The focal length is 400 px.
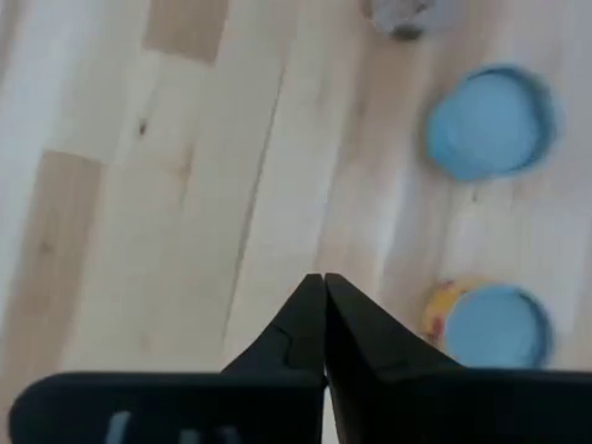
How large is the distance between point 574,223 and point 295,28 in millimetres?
229

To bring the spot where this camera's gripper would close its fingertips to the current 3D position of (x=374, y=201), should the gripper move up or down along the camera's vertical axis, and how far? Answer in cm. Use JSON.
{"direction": "up", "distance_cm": 3.2}

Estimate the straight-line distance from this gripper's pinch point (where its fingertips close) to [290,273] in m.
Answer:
0.15

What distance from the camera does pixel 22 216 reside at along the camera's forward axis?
0.25 metres

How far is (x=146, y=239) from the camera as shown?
251 millimetres

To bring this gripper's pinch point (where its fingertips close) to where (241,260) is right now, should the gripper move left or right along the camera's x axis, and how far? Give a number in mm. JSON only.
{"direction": "left", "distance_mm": 42}

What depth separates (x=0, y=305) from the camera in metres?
0.24

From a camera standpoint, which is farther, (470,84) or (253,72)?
(253,72)

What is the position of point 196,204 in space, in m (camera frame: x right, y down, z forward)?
(-0.065, -0.012, 0.255)

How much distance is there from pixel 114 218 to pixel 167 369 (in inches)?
4.02

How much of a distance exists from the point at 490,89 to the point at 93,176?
249mm

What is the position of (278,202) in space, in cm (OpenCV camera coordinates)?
(-1.2, -1.2, 25.8)

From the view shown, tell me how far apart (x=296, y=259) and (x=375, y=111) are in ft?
0.37

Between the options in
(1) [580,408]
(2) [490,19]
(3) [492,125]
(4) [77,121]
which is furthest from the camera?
(2) [490,19]

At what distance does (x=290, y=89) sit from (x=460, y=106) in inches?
4.16

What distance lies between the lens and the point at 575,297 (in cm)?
26.8

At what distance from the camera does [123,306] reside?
0.813 ft

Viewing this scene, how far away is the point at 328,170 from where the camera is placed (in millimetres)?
261

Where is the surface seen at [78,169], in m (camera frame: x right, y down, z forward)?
(-0.142, -0.034, 0.251)

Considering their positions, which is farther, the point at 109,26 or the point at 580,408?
the point at 109,26

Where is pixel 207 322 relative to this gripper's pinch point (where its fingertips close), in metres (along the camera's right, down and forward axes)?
(-0.063, 0.045, 0.141)

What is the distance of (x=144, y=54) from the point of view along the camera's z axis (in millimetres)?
258

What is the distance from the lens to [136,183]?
0.830 feet

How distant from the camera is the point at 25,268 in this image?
9.65 inches

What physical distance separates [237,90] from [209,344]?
0.546 ft

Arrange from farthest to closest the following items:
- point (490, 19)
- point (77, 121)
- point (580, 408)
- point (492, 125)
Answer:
point (490, 19) > point (77, 121) > point (492, 125) > point (580, 408)

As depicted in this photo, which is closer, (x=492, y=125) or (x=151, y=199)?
(x=492, y=125)
